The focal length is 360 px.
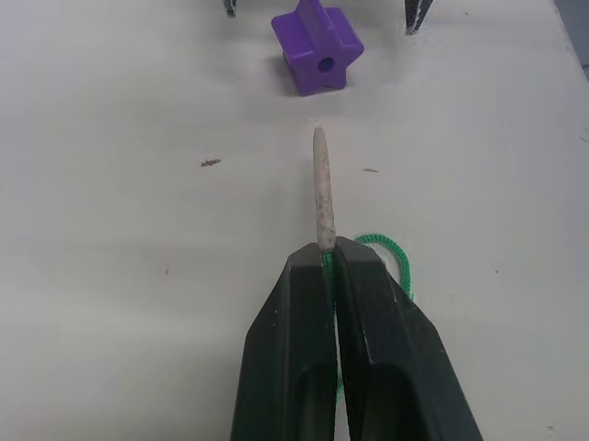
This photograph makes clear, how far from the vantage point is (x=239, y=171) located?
0.453 ft

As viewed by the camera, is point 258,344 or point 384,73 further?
point 384,73

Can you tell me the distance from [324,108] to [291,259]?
9.3cm

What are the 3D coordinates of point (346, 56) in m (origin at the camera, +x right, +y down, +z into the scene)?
(0.020, -0.064, 0.142)

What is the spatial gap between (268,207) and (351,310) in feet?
0.230

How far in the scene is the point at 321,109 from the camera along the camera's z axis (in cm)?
15.5

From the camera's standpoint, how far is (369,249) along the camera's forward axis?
83 millimetres

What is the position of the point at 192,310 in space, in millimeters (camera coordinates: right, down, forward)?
(-32, 28, 113)

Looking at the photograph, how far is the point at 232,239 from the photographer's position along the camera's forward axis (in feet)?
0.407

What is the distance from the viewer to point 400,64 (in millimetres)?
164

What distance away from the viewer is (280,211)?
0.128m

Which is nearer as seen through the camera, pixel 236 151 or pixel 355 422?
pixel 355 422

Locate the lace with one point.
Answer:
[403,262]

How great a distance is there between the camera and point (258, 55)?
168 millimetres

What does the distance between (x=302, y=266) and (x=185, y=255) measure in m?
0.060

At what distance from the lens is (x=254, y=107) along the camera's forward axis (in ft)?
0.511

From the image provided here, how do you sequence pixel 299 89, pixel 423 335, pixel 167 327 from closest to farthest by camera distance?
1. pixel 423 335
2. pixel 167 327
3. pixel 299 89

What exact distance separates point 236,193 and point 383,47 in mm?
101
